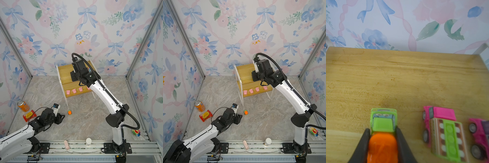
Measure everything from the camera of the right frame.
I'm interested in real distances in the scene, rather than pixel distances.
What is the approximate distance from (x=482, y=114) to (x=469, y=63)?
0.275ft

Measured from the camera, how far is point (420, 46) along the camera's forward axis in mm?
426

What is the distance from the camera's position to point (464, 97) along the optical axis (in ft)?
0.518

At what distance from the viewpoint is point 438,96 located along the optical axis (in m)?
0.149

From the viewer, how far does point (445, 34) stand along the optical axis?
37.5 centimetres

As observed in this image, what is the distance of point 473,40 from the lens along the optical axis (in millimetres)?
379

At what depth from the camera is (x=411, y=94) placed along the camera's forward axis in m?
0.140

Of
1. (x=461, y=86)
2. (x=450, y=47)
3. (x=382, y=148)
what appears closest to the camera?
(x=382, y=148)

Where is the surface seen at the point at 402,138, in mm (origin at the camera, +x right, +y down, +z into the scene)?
(-5, 44, 77)

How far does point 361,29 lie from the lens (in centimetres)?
40.2

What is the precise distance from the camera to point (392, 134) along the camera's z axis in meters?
0.080

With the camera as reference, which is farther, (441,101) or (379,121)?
(441,101)

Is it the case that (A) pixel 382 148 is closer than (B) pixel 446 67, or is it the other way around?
(A) pixel 382 148

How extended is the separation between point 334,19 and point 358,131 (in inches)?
21.48

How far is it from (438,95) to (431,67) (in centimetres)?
4.8

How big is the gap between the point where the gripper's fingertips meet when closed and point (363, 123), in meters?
0.031

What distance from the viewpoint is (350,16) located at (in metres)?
0.359

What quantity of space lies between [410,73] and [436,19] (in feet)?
0.892

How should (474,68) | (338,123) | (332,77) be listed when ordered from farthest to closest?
(474,68) > (332,77) > (338,123)

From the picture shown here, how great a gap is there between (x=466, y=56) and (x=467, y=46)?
0.232 metres

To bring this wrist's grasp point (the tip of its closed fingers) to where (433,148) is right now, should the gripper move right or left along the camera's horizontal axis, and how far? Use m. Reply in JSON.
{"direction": "right", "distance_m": 0.049}

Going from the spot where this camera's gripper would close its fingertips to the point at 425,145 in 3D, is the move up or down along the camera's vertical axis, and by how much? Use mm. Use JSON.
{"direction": "down", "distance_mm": 18}

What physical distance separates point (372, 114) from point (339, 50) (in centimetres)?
14.3

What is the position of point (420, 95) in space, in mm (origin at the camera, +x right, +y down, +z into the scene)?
(17, 19, 143)

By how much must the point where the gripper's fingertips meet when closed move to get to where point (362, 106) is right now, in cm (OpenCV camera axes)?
(-3.4, -1.8, 2.4)

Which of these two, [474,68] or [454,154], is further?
[474,68]

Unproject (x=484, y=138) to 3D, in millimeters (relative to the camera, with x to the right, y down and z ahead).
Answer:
(76, 54, 119)
